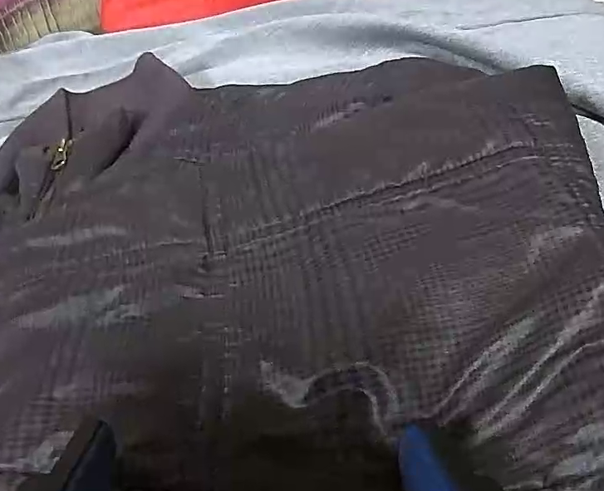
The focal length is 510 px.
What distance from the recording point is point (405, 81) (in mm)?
234

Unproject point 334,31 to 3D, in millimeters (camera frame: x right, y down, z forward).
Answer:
(26, -160, 357)

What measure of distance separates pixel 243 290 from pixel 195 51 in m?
0.330

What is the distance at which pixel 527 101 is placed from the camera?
0.184m

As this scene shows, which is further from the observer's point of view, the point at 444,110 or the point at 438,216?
the point at 444,110

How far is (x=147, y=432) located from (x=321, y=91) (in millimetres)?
193

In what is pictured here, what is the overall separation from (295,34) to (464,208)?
0.906 feet

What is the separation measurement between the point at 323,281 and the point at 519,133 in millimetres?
92

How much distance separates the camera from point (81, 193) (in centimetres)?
24.7

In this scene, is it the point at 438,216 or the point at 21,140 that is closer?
the point at 438,216

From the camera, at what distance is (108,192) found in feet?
0.775

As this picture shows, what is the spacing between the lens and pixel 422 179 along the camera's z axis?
17.3cm

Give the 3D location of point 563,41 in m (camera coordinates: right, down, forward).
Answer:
(0.192, -0.150, 0.316)

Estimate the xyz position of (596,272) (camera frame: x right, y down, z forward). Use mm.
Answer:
(82, 6, 125)

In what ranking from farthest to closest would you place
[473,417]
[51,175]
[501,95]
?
[51,175], [501,95], [473,417]

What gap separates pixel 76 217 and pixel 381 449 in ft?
0.601

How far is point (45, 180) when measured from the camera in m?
0.272

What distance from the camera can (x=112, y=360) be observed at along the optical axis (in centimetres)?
15.0

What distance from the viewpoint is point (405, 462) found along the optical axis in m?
0.101

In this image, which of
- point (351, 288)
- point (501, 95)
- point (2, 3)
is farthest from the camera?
point (2, 3)

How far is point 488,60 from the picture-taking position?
0.874ft

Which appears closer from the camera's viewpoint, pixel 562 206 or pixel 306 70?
pixel 562 206

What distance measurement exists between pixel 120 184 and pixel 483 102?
17.1 cm
